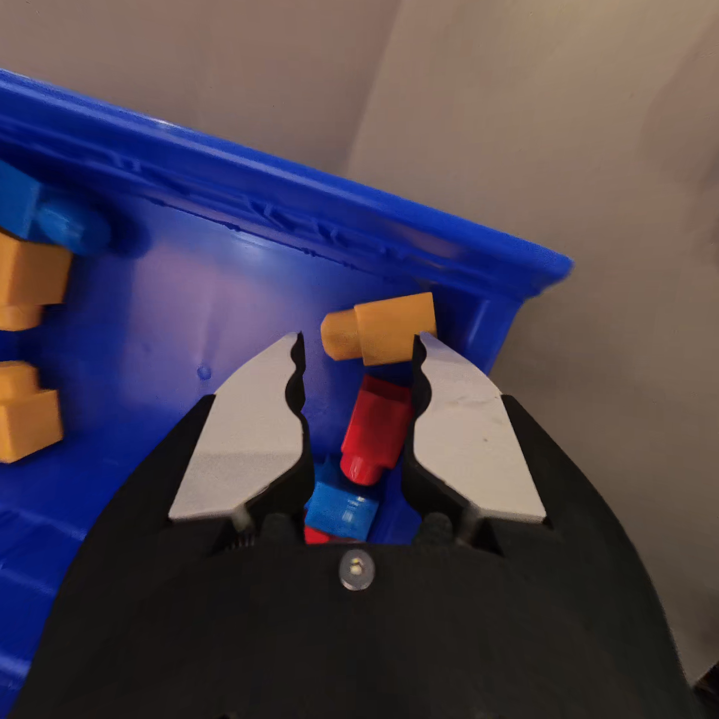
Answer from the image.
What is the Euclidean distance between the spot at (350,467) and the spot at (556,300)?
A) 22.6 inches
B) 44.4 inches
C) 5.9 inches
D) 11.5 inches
C)
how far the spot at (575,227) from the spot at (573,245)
0.4 inches
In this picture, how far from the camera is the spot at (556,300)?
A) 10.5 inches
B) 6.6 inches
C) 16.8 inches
B)
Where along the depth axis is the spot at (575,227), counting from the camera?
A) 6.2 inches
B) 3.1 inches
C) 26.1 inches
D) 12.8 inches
A)
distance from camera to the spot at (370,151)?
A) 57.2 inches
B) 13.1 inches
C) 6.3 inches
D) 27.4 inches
C)
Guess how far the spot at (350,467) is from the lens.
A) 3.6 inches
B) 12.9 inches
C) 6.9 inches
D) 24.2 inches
C)
